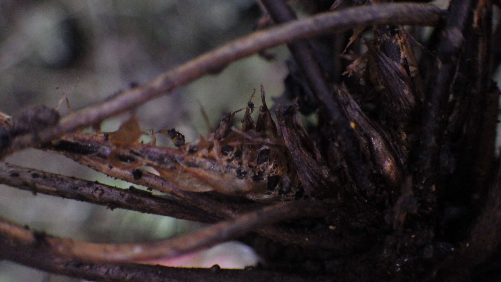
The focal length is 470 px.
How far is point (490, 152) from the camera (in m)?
0.114
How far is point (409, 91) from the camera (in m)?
0.118
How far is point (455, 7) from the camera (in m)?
0.103
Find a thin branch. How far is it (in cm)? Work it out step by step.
Position in the image: (235, 54)
Opposite edges: (13, 141), (434, 6)
Size in pixels = sqrt((434 - 13)**2 + (141 - 6)**2) = 442 px
Actual size ~ 8.0 cm
Distance = focal length * actual size / size in pixels = 470 * 8.0 / 442 = 8.5 cm
